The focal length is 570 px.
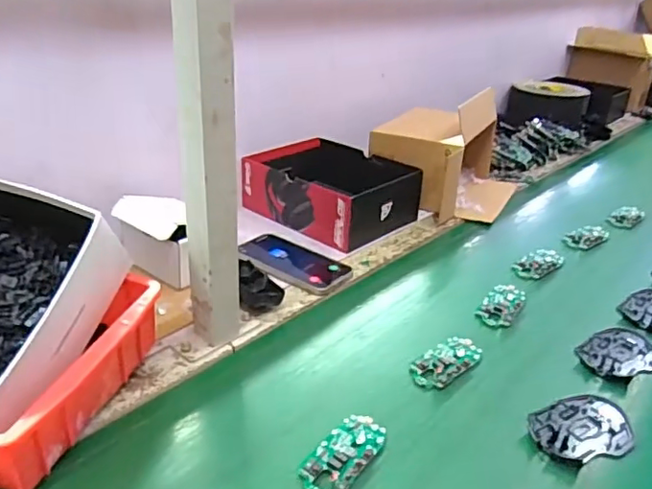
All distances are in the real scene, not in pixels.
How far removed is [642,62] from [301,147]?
4.141 feet

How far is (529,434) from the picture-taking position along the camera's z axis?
0.541 metres

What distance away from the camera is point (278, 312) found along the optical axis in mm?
690

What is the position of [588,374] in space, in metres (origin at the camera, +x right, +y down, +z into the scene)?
(0.293, 0.145, 0.633)

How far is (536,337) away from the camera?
690 mm

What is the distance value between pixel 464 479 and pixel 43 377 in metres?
0.365

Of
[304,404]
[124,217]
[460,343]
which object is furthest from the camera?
[124,217]

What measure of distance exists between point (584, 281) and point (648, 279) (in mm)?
105

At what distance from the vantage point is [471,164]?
1.151 meters

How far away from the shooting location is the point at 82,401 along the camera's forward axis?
0.484 m

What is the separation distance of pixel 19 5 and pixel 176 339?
397 millimetres

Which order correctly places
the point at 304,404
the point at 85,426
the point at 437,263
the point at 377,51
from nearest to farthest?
the point at 85,426
the point at 304,404
the point at 437,263
the point at 377,51

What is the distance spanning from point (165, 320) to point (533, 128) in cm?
99.4

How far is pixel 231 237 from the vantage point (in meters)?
0.573

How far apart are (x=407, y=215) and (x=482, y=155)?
310mm

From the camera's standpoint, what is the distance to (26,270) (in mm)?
491

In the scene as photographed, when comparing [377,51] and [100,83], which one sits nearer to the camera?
[100,83]

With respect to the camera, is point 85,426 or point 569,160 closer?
point 85,426

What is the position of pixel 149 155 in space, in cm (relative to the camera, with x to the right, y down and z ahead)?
(-23.9, -12.0, 76.6)

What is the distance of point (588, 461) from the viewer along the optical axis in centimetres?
51.9

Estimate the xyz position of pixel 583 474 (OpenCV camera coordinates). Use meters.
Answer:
(0.231, 0.206, 0.509)

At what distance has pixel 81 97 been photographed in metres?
0.692

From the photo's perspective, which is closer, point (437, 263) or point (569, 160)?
point (437, 263)
